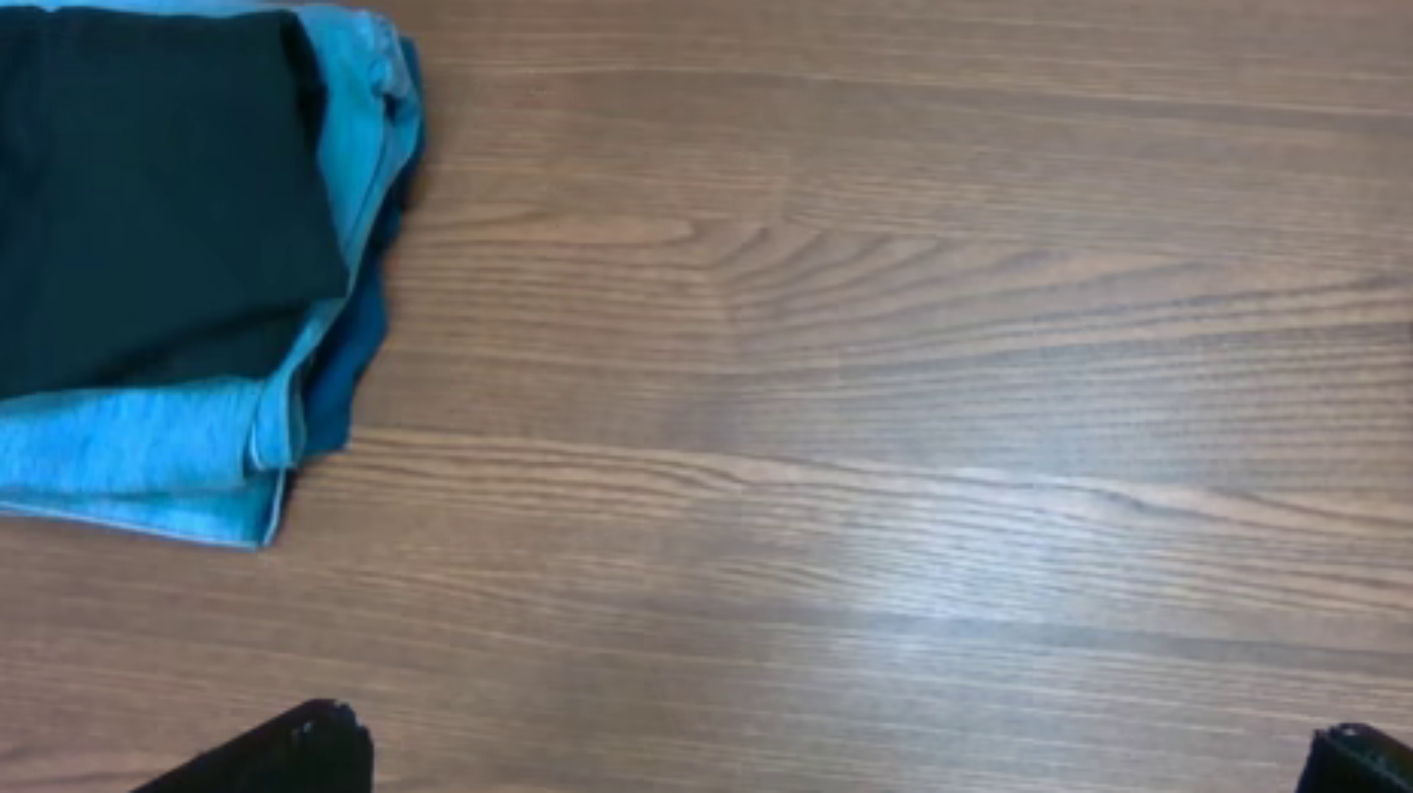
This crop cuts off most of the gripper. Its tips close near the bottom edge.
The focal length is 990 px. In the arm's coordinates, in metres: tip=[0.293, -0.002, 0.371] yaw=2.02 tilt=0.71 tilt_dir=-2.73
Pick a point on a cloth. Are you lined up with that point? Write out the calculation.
Cloth: pixel (159, 463)
Where the gripper would land if lowered vertically: (812, 682)
Gap right in the image ≈ -0.282 m
Gap up in the image ≈ 0.089 m
Image right, in the arm's axes = (cos(yaw), sin(yaw)) = (cos(2.02), sin(2.02)) = (-0.434, 0.901)
Image up, in the arm's axes = (-sin(yaw), cos(yaw)) = (-0.901, -0.434)
Move = gap right · image right + gap up · image up = -0.282 · (-0.434, 0.901) + 0.089 · (-0.901, -0.434) = (0.042, -0.293) m
New position = tip + move = (0.293, -0.002) + (0.042, -0.293) = (0.335, -0.295) m
Distance to move = √(0.042² + (-0.293)²) = 0.296 m
Lined up (within 0.02 m)? 0.296 ≥ 0.02, so no
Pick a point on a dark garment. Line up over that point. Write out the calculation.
Dark garment: pixel (104, 250)
Where the gripper would land if lowered vertically: (812, 682)
Gap right in the image ≈ -0.288 m
Gap up in the image ≈ 0.167 m
Image right, in the arm's axes = (cos(yaw), sin(yaw)) = (cos(2.02), sin(2.02)) = (-0.434, 0.901)
Image up, in the arm's axes = (-sin(yaw), cos(yaw)) = (-0.901, -0.434)
Move = gap right · image right + gap up · image up = -0.288 · (-0.434, 0.901) + 0.167 · (-0.901, -0.434) = (-0.025, -0.332) m
New position = tip + move = (0.293, -0.002) + (-0.025, -0.332) = (0.268, -0.334) m
Distance to move = √((-0.025)² + (-0.332)²) = 0.333 m
Lined up before the move (within 0.02 m)? 0.333 ≥ 0.02, so no
